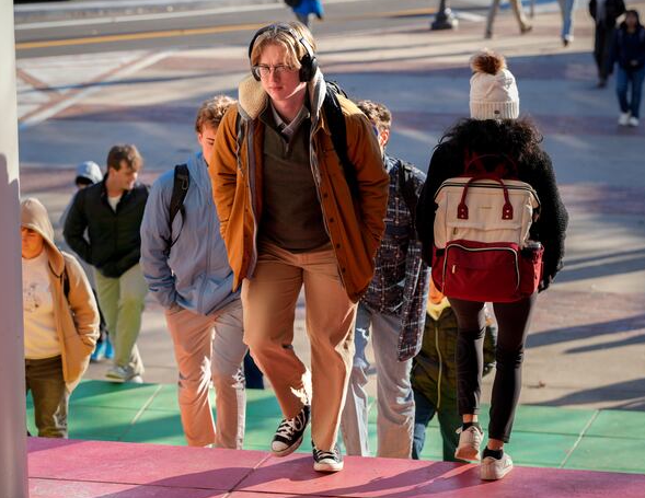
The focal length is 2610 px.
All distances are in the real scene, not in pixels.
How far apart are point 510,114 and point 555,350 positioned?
9441mm

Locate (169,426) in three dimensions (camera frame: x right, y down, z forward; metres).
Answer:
(-1.02, 1.18, 17.38)

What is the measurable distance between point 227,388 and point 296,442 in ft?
8.13

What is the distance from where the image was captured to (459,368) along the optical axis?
37.1 feet

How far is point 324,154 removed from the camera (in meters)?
10.2

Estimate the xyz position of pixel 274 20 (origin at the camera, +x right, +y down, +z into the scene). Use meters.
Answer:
(-0.95, -4.53, 51.53)

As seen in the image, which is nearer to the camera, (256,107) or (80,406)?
(256,107)

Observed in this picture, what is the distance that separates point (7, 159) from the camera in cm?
918

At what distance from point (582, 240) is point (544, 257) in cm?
1440

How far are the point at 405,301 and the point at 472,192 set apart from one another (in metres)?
2.27

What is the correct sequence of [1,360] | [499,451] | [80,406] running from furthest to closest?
1. [80,406]
2. [499,451]
3. [1,360]

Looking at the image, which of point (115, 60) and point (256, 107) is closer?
point (256, 107)

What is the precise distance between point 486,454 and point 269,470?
955 mm

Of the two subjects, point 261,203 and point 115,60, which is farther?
point 115,60

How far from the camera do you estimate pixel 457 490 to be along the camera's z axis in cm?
1072

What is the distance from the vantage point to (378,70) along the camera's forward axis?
135 feet

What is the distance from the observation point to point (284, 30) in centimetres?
1002

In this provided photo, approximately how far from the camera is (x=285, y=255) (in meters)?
10.8

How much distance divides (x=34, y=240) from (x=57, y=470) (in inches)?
120

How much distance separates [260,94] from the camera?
1024 centimetres

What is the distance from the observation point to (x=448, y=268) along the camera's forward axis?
10625 millimetres

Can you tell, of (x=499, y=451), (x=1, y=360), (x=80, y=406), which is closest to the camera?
(x=1, y=360)

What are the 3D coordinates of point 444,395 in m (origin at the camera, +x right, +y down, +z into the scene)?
(0.63, 0.76, 13.55)
